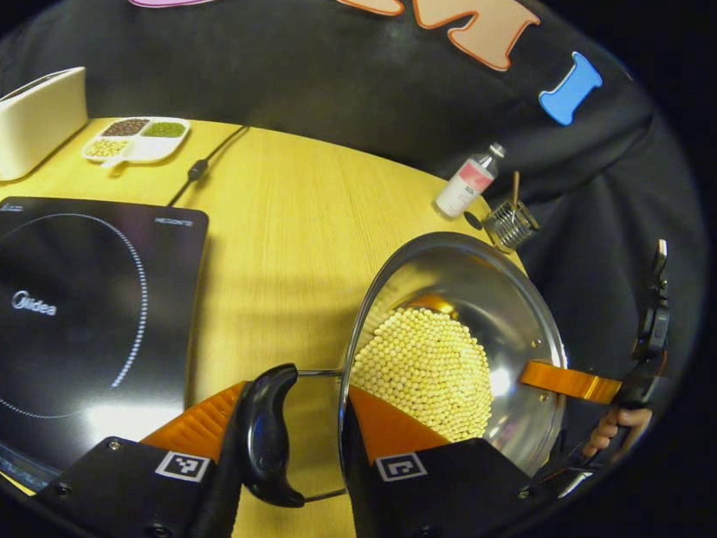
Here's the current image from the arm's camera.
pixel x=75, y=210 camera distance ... 0.141m
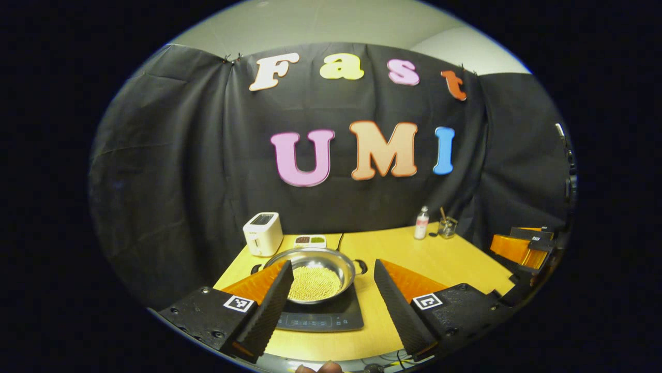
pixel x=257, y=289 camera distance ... 0.081m
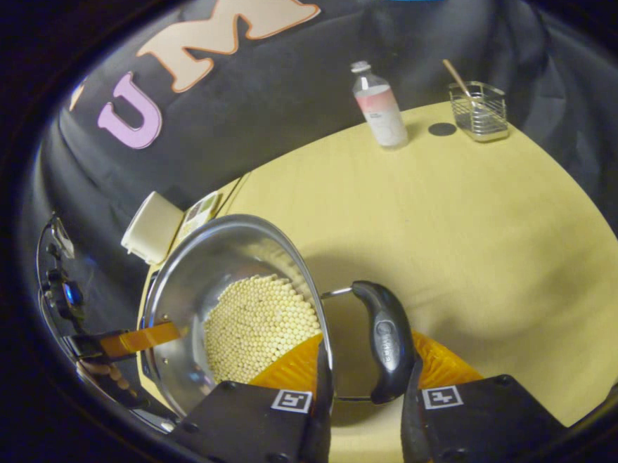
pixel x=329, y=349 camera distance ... 0.103m
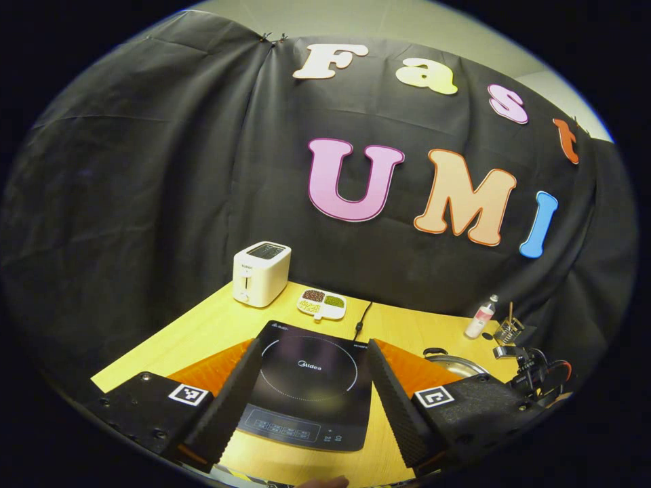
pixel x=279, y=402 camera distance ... 0.253m
